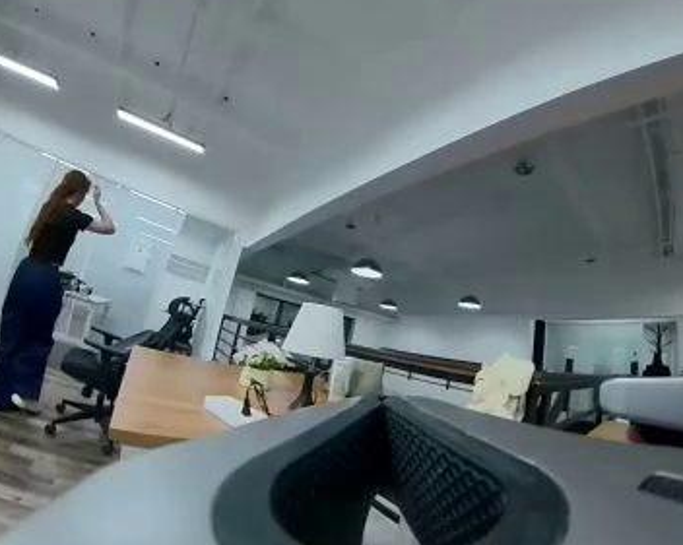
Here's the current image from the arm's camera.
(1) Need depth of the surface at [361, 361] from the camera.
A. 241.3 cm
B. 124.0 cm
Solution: B
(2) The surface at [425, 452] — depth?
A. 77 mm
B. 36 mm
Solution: A
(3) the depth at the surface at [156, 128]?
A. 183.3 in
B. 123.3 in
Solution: B
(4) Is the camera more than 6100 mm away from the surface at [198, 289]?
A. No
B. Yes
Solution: A
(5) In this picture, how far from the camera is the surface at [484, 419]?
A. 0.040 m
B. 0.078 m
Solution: B
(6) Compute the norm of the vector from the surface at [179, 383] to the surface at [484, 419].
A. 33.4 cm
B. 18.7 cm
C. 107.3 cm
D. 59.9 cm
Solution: C
